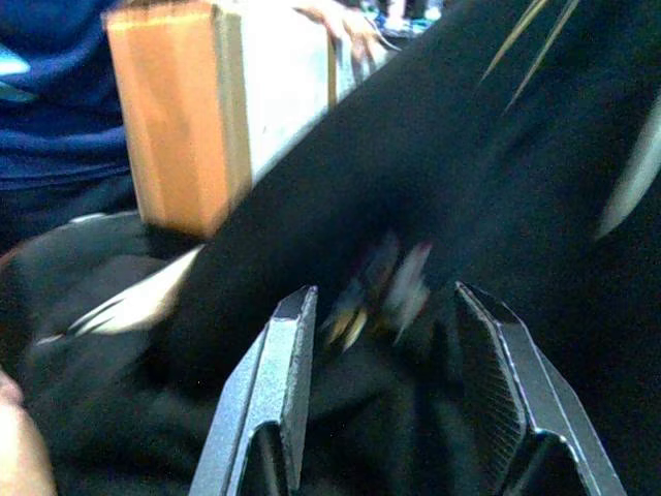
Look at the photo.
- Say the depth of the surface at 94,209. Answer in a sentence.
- The surface at 94,209 sits about 0.502 m away.
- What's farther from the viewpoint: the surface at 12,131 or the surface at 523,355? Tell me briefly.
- The surface at 12,131.
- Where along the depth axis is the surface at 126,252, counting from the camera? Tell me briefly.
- About 0.407 m from the camera.
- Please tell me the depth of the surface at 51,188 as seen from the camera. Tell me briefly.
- 0.478 m, roughly.
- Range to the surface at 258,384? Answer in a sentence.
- It's 0.073 m away.
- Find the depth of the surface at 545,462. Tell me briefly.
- Roughly 0.066 m.
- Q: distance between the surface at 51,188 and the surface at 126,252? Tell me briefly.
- Estimated: 0.160 m.
